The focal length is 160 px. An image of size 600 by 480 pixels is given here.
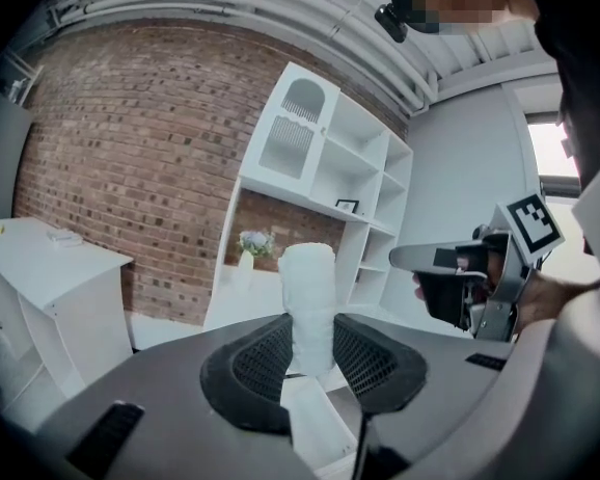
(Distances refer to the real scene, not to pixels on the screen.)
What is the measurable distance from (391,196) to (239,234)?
1057mm

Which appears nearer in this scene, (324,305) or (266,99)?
(324,305)

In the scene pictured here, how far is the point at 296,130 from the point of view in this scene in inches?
22.99

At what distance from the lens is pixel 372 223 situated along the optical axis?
819 mm

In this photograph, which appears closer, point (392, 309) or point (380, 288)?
point (380, 288)

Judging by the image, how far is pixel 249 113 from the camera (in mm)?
761

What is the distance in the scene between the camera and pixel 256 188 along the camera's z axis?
2.403ft

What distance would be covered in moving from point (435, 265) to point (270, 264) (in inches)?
35.58

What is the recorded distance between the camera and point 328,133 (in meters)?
0.88

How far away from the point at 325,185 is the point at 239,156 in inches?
21.27

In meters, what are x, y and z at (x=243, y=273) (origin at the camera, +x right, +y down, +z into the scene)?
(-0.268, 0.160, 0.716)

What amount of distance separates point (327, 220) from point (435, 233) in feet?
2.75

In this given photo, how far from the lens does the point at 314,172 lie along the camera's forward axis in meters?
0.64

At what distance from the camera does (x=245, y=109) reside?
746mm

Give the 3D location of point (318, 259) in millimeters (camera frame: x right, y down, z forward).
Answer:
(12, 13, 105)

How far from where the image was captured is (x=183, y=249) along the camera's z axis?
0.77 m

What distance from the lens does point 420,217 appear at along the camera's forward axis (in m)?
1.07

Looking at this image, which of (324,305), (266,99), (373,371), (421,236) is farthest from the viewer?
(421,236)

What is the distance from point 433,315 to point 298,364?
16.5 centimetres

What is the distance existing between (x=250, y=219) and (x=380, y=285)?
3.023ft

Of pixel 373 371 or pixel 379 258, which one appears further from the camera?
pixel 379 258

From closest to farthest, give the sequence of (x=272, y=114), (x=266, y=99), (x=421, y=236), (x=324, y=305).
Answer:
(x=324, y=305) < (x=272, y=114) < (x=266, y=99) < (x=421, y=236)

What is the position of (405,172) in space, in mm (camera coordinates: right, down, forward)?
(745, -478, 918)
